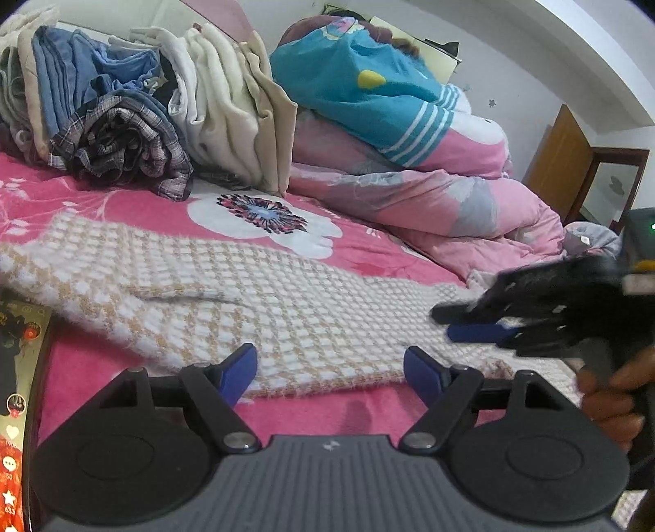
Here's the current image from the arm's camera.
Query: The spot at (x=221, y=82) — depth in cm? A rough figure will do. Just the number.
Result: 33
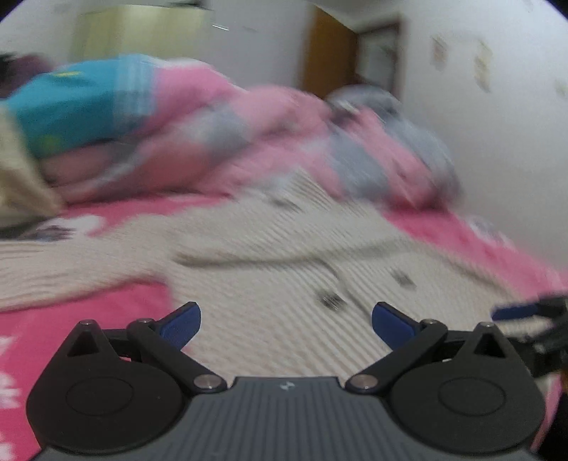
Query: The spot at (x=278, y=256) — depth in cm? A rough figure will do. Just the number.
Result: 35
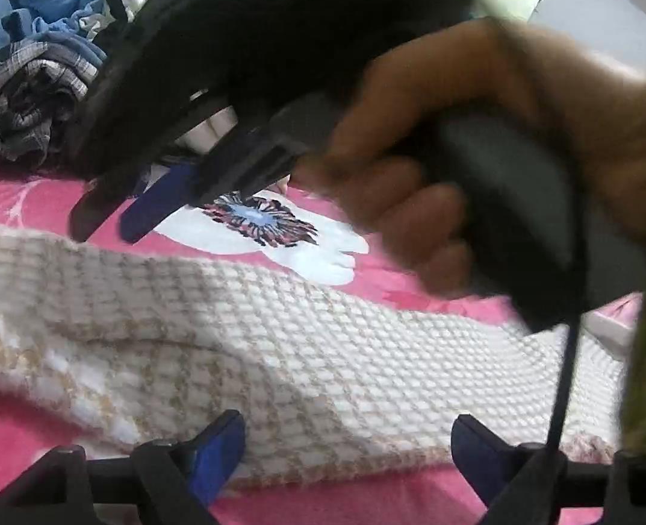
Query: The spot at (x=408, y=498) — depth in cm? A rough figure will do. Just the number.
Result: 17
